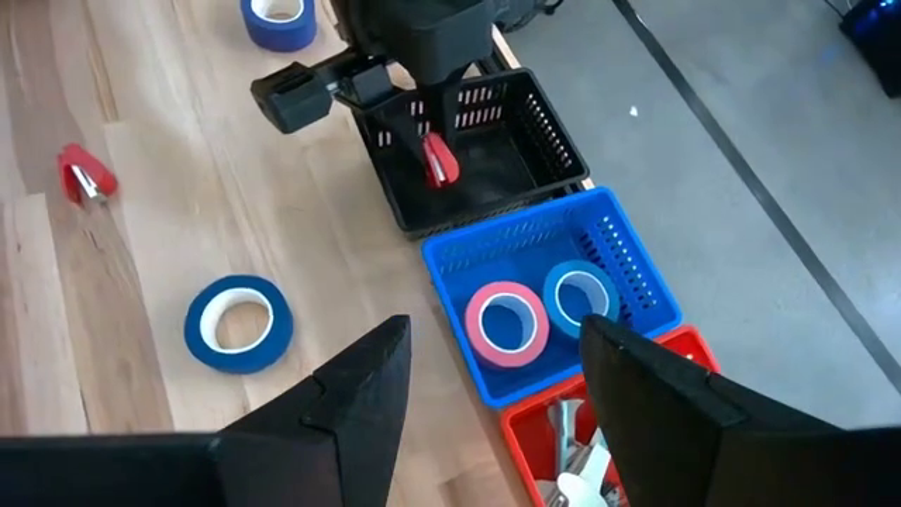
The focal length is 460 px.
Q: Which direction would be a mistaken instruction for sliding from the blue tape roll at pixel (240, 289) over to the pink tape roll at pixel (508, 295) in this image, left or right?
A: left
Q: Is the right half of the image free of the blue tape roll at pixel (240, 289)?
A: yes
